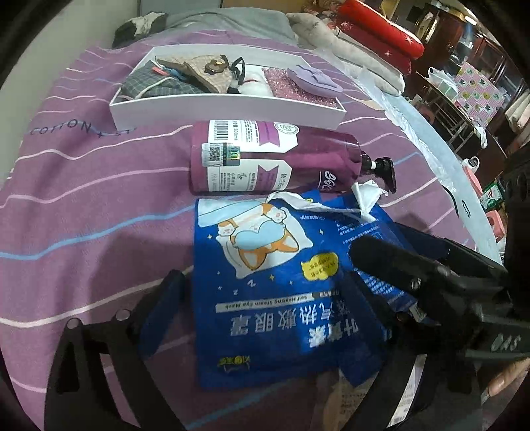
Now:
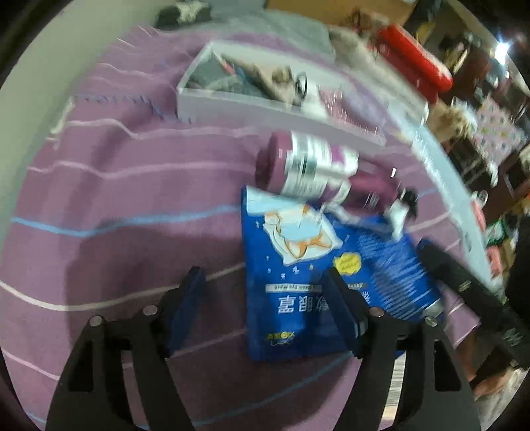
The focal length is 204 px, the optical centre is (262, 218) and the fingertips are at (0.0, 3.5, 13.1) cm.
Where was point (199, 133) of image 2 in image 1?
[132, 142]
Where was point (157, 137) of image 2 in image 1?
[90, 155]
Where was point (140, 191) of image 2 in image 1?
[74, 209]
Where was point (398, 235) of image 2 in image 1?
[368, 212]
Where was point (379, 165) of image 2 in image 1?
[329, 135]
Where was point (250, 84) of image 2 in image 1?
[184, 81]
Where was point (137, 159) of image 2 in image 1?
[72, 180]
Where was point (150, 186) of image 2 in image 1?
[83, 203]
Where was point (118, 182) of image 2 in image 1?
[57, 205]
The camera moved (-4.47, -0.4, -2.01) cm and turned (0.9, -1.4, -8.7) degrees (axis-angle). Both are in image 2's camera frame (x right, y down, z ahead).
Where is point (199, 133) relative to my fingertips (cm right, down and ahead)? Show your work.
Same point in image 1: (132, 142)
Lens distortion: too large to triangulate
Depth by eye ≈ 17.2 cm
Right of the camera ≈ -5.8 cm
Down from the camera ≈ -7.9 cm
Offset = (right, down, depth) - fingertips = (-5.8, -7.9, 17.2) - (0.0, 3.5, 13.1) = (-5.8, -11.4, 4.1) cm
If I closed now, would that point be between the fingertips? no
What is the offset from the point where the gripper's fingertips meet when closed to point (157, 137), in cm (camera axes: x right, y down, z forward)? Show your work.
Same point in image 1: (90, 155)
Lens distortion: too large to triangulate
Depth by eye ≈ 14.9 cm
Right of the camera ≈ -9.1 cm
Down from the camera ≈ -7.0 cm
Offset = (right, down, depth) - fingertips = (-9.1, -7.0, 14.9) - (0.0, 3.5, 13.1) = (-9.1, -10.5, 1.8) cm
If I closed now, would that point be between the fingertips? no
